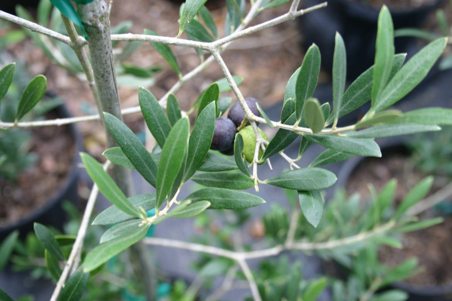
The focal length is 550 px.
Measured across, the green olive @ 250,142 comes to 1.3 centimetres.
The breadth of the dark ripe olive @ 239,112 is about 1.2 centimetres.
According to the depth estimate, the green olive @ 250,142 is 26.8 centimetres from the camera.
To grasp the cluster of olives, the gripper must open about 2.7 centimetres.
